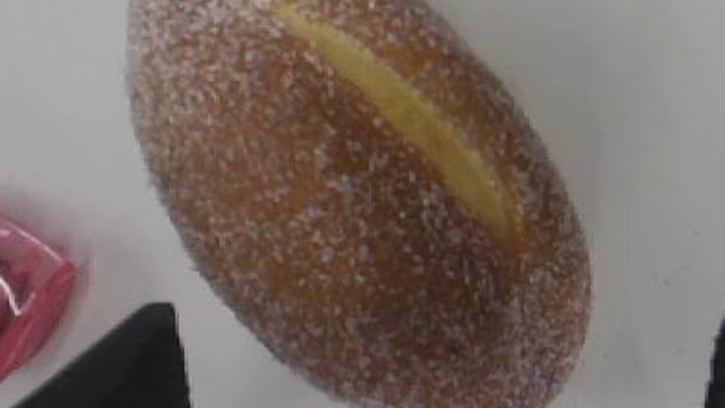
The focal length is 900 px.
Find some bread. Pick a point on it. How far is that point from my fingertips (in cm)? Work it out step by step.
Where the fingertips would meet: at (445, 324), depth ≈ 12.1 cm
Bread: at (355, 167), depth ≈ 14.2 cm
Forward = object depth − fingertip depth = 14.2 − 12.1 = 2.1 cm
Right of the fingertips ≈ -1.4 cm
Down from the fingertips ≈ -2.0 cm
Total distance = √(forward² + right² + down²) = √(2.1² + (-1.4)² + (-2.0)²) = 3.2 cm
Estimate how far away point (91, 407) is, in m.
0.09
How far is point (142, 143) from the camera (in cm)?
15.4
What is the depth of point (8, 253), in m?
0.20
